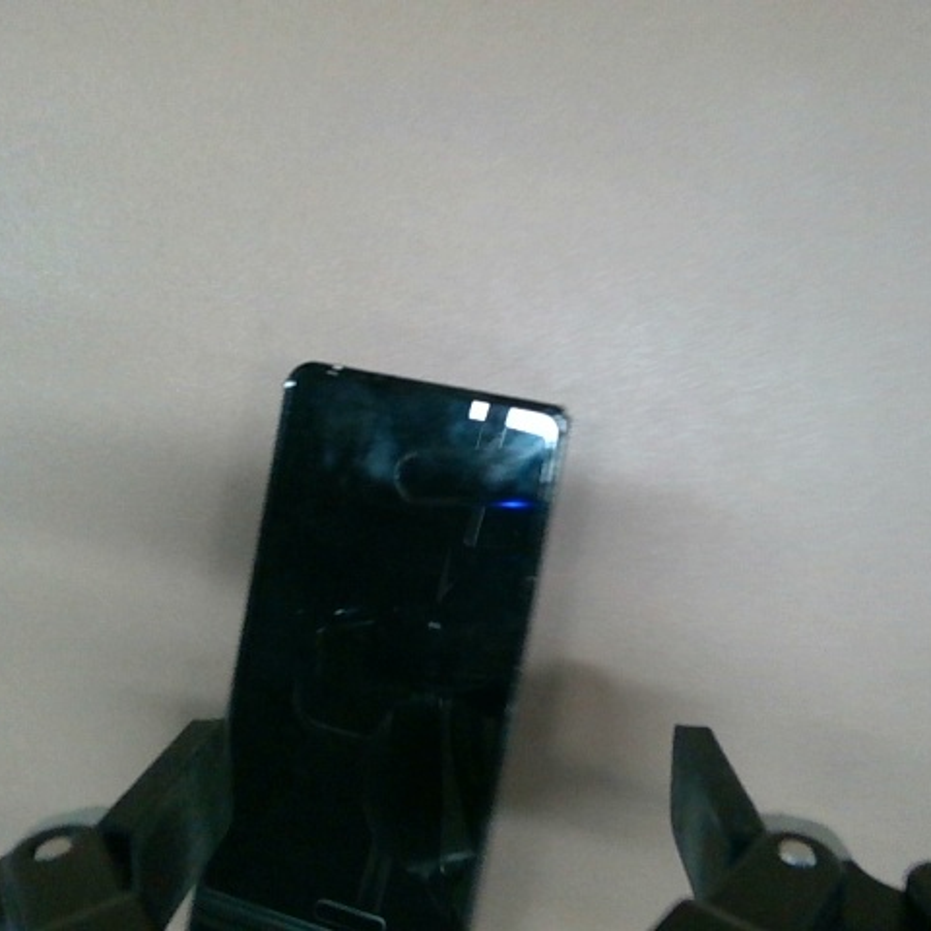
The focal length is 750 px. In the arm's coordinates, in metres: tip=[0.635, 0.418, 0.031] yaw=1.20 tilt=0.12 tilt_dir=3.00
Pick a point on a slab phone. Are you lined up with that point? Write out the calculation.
Slab phone: at (402, 641)
Spot straight below the gripper: (463, 721)
Offset right in the image ≈ -0.014 m
Offset up in the image ≈ 0.019 m
Image right, in the arm's axes = (cos(yaw), sin(yaw)) = (cos(1.20), sin(1.20)) = (0.362, 0.932)
Image up, in the arm's axes = (-sin(yaw), cos(yaw)) = (-0.932, 0.362)
Move = offset right × image right + offset up × image up = -0.014 × (0.362, 0.932) + 0.019 × (-0.932, 0.362) = (-0.023, -0.006) m
Goal = tip + move = (0.635, 0.418) + (-0.023, -0.006) = (0.612, 0.412) m
Length of the move = √((-0.023)² + (-0.006)²) = 0.024 m
Lined up (within 0.02 m)? 0.024 ≥ 0.02, so no
